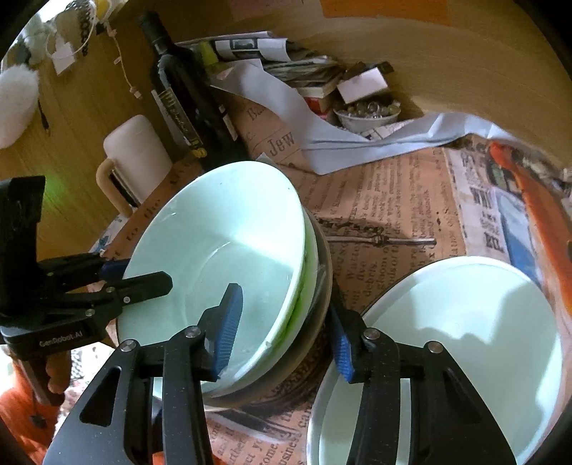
> which is deeper pixel (153, 162) or pixel (380, 183)
pixel (153, 162)
> Tell me if pixel (269, 265) is nearer to the camera than 70 millimeters.
no
> Which is further off, pixel (423, 110) or pixel (442, 150)?
pixel (423, 110)
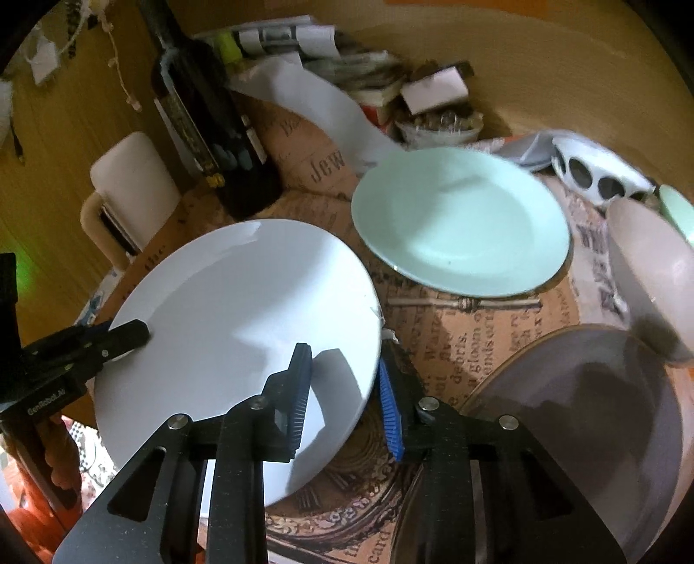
> which is deeper pixel (153, 115) or pixel (394, 297)
pixel (153, 115)
> Tell me if pixel (253, 388) is nearer to the camera than 200 millimeters.
yes
> Which is further off, pixel (126, 325) or pixel (359, 81)?
pixel (359, 81)
